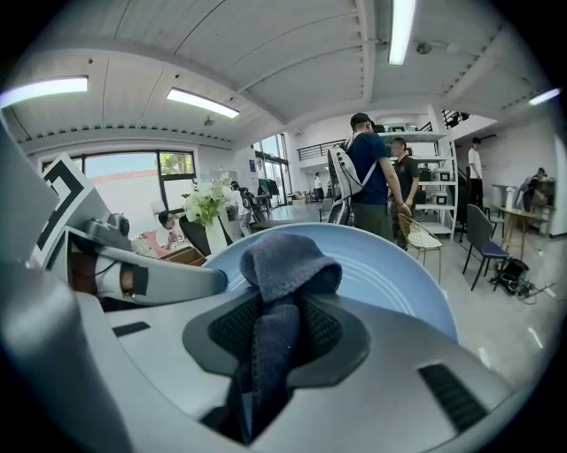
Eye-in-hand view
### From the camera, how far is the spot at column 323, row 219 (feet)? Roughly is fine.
9 ft

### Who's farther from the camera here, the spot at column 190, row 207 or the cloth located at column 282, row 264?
The spot at column 190, row 207

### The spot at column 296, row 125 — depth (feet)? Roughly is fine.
9 ft

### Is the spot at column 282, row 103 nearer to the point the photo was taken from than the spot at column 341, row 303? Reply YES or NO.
NO

